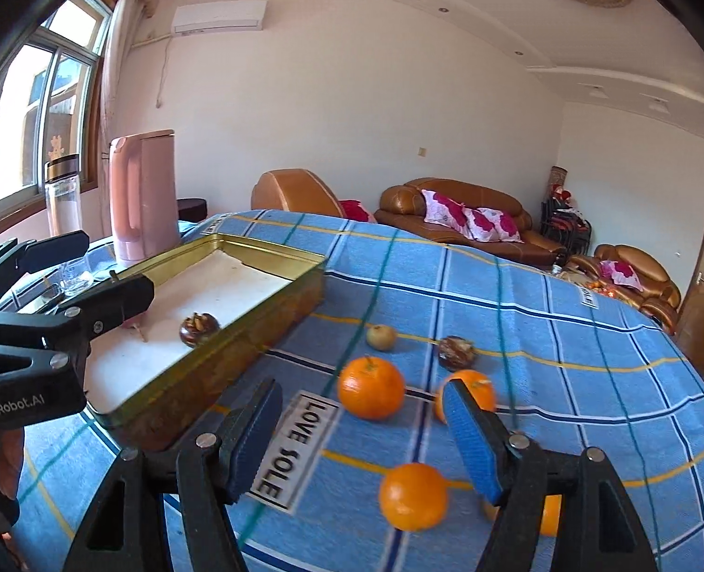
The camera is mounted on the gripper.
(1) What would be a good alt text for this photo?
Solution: A robot gripper reaches over a blue plaid tablecloth with fruit and a gold-rimmed tray in a living room.
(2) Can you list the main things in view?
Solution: Gripper, fruit, metal tray, pink kettle, clear bottle, plaid tablecloth, brown sofa, armchairs, cushions, air conditioner, window
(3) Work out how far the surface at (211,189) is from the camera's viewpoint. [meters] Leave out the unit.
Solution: 2.162
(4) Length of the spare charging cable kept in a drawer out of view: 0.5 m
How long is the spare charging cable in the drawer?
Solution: 0.5 m
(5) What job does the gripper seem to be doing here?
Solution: Sorting fruit, perhaps into the tray
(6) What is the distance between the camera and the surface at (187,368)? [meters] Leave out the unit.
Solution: 0.156
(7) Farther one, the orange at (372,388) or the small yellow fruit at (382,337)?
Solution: small yellow fruit
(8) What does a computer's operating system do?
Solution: It manages the hardware and lets other programs run and share the computer's resources.
